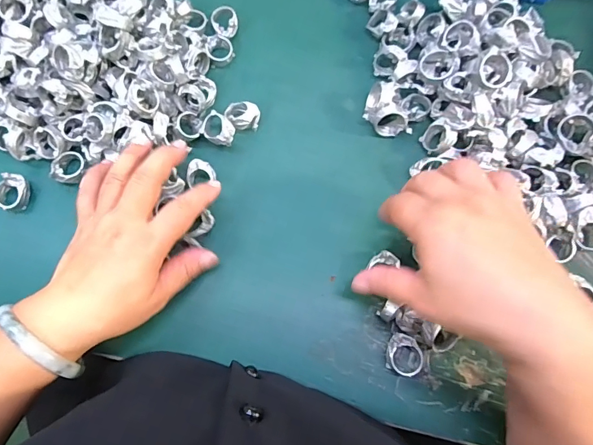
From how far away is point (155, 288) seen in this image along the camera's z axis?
0.268m

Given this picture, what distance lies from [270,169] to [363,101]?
0.337 feet

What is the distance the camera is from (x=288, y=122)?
357 millimetres

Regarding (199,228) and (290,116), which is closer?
(199,228)

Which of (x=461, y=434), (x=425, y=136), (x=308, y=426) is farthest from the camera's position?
(x=425, y=136)

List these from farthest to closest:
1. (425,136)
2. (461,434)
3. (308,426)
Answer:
(425,136) → (461,434) → (308,426)

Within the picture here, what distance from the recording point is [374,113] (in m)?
0.341

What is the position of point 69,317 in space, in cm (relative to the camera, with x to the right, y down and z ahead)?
(-14.2, 6.0, 23.7)

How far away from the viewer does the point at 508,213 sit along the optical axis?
23.8 centimetres

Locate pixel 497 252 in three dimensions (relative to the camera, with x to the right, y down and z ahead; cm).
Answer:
(10.1, 1.6, 21.2)

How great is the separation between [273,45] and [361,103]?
0.100 meters

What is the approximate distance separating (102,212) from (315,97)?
208 millimetres

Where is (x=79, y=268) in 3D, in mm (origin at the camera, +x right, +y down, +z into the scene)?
(-143, 30, 252)

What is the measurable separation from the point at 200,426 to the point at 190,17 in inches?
13.50

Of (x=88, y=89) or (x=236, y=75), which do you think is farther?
(x=236, y=75)

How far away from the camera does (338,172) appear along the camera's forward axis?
0.340 m

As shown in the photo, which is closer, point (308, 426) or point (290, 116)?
point (308, 426)

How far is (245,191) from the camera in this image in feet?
1.090

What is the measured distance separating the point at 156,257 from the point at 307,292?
0.390 feet

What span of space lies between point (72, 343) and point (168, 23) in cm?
26.1

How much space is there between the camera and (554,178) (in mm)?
329

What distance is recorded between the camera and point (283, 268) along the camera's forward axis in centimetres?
31.5

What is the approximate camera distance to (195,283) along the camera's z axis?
0.999 ft
